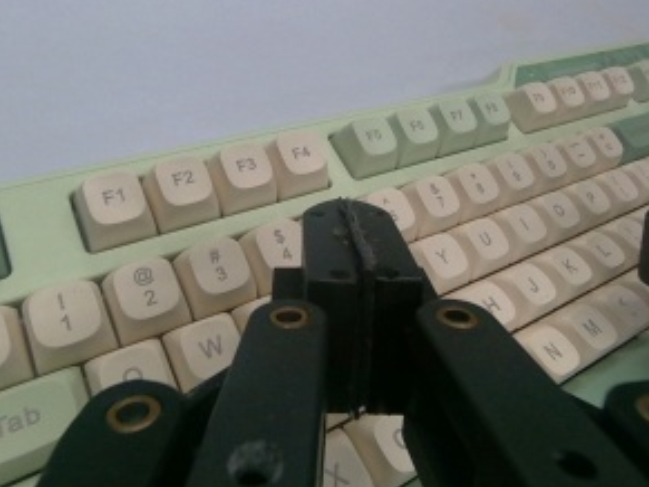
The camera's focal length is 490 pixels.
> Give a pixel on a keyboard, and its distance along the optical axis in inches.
(188, 177), 5.2in
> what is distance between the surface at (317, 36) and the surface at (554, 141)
5.1in
